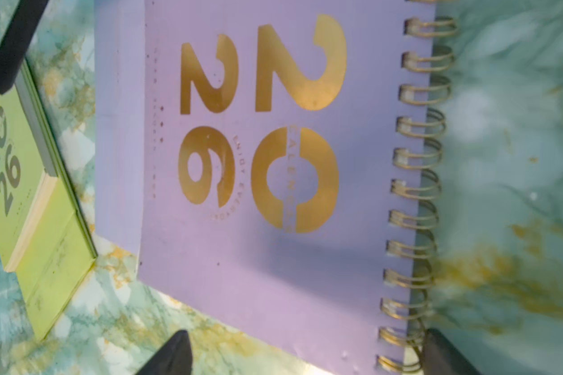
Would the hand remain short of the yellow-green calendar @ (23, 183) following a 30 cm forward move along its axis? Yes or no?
No.
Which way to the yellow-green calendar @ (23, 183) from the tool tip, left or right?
Left.
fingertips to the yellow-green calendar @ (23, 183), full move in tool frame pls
Left 24.0 cm, then down 3.3 cm, then forward 16.5 cm.
